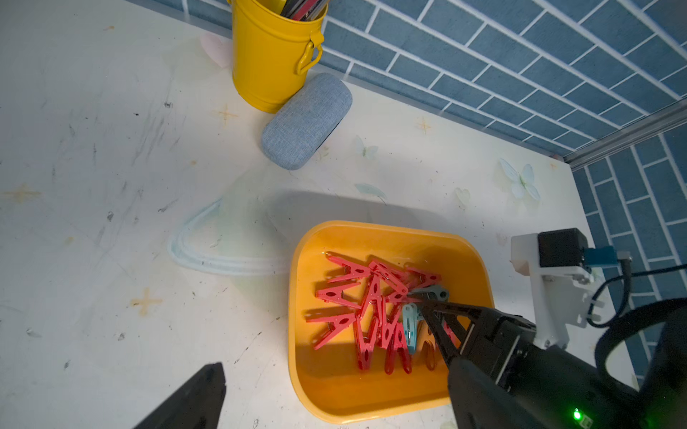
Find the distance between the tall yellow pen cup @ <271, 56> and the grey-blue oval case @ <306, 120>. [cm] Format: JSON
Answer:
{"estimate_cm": 7.0}
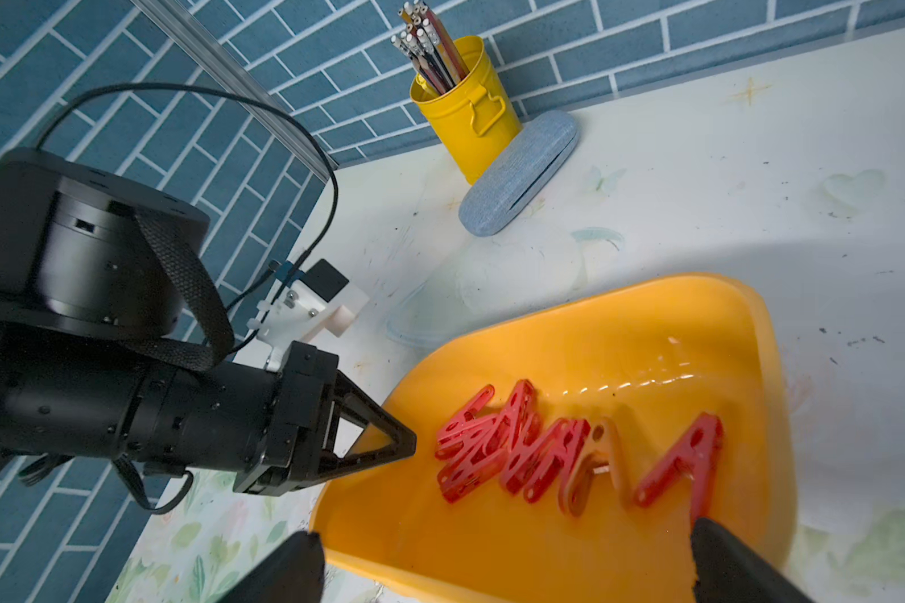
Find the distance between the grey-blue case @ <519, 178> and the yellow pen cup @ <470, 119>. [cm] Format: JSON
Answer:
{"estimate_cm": 7.7}
